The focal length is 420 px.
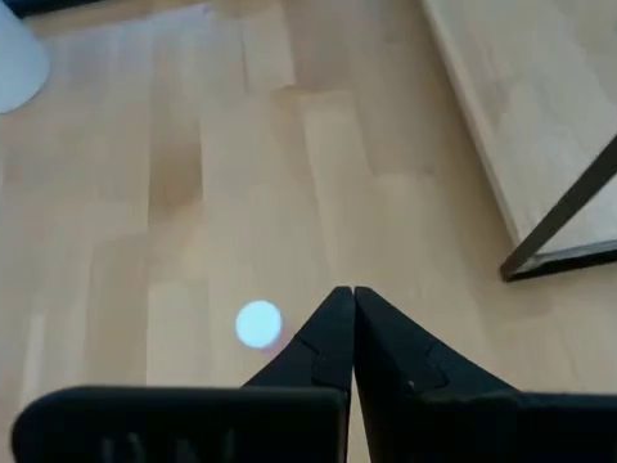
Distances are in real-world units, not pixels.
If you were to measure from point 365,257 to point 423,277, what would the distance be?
4.3 cm

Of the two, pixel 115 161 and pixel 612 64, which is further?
pixel 115 161

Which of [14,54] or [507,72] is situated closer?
[507,72]

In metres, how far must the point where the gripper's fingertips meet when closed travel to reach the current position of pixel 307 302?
0.192

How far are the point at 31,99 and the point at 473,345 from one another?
471mm

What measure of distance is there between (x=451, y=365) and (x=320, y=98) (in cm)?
34.3

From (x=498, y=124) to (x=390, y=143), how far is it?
0.286 ft

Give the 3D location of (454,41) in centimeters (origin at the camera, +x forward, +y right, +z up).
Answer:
(32.5, 11.5, 14.9)

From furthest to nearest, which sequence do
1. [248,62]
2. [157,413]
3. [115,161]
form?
[248,62]
[115,161]
[157,413]

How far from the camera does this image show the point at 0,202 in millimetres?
374

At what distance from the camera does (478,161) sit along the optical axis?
1.078 ft

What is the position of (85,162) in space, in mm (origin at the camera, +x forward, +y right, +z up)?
(381, -204, 63)

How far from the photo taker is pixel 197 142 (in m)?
0.373

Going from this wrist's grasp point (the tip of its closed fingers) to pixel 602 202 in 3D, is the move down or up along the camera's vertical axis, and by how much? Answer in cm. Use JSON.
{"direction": "up", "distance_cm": 3.8}

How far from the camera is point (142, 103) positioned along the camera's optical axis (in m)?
0.403

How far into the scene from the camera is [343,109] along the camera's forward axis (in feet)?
1.206

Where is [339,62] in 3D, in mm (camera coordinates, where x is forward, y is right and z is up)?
(392, 30, 159)

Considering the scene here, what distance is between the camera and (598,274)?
27.9 centimetres

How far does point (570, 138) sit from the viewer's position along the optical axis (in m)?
0.276

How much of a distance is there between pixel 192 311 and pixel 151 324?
0.104 feet

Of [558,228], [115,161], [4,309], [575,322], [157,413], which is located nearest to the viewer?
[157,413]

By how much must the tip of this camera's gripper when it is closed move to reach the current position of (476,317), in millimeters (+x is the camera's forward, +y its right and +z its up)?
(169, 102, -38)

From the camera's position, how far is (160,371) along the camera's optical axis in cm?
29.1

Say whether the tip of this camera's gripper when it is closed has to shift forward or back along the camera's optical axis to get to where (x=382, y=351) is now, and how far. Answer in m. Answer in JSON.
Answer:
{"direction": "back", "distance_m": 0.038}

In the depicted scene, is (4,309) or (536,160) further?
(4,309)

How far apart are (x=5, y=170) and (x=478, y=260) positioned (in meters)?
0.423

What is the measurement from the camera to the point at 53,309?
322mm
